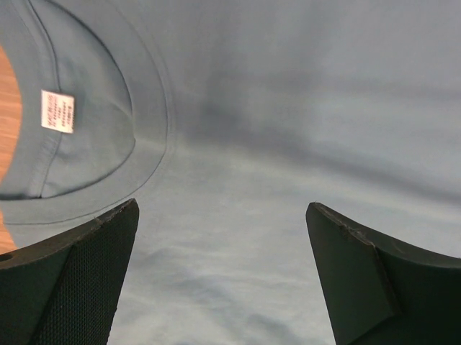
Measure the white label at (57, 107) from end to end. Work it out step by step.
Physical size ≈ 2.5 cm
Edges: (57, 93), (57, 130)
Size in the image = 130 − 93 = 37 px
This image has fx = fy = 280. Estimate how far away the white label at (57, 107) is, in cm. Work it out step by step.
Distance from the camera = focal length × physical size / size in the image = 280 × 2.5 / 37 = 18.9 cm
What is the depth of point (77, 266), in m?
0.088
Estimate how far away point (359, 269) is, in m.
0.094
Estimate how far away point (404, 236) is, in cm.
24.6
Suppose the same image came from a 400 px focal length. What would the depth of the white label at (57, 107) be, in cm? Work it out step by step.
Distance from the camera = focal length × physical size / size in the image = 400 × 2.5 / 37 = 27.0 cm
